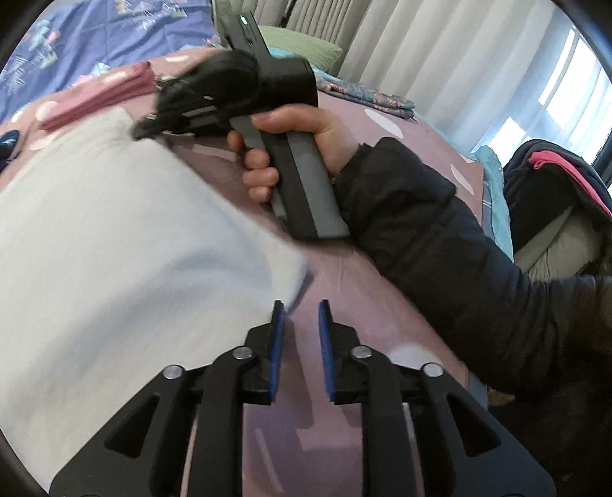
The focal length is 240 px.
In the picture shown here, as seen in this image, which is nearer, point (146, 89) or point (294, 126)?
point (294, 126)

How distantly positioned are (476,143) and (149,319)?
3.360 feet

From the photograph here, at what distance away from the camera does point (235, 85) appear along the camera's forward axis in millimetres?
125

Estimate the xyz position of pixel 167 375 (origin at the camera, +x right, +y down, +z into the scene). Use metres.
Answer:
(-0.049, 0.046, 0.065)

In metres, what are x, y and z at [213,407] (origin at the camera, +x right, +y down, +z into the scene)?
(-0.026, 0.047, 0.054)

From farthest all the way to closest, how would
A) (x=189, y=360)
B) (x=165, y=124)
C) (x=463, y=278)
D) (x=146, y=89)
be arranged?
(x=146, y=89) > (x=165, y=124) > (x=463, y=278) > (x=189, y=360)

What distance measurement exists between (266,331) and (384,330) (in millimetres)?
85

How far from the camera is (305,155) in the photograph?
0.509 ft

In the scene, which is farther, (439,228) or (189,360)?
(439,228)

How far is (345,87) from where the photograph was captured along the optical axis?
312 millimetres

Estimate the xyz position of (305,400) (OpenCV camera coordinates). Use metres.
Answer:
(0.001, 0.082, 0.108)

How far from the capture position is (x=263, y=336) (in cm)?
9.4

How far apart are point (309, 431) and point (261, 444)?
2.6 cm

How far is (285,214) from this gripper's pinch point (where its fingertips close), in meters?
0.07

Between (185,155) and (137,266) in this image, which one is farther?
(185,155)

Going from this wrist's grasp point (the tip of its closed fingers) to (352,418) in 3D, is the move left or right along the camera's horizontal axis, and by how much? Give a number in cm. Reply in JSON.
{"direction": "right", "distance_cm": 2.9}

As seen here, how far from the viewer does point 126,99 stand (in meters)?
0.21

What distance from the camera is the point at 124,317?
0.310ft

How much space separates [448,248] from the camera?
138mm

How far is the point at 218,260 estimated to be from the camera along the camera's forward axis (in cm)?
13.0

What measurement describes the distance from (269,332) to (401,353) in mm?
96

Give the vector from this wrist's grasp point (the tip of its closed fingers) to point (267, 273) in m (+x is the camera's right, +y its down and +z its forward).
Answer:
(-0.021, -0.020, 0.008)

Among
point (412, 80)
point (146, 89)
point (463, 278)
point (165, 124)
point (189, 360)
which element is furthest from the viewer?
point (412, 80)

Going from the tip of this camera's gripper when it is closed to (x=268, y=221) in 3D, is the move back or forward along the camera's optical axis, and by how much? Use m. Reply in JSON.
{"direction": "forward", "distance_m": 0.033}

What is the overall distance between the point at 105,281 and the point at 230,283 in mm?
77

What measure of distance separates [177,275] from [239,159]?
0.12 metres

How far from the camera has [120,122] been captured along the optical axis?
16.1 centimetres
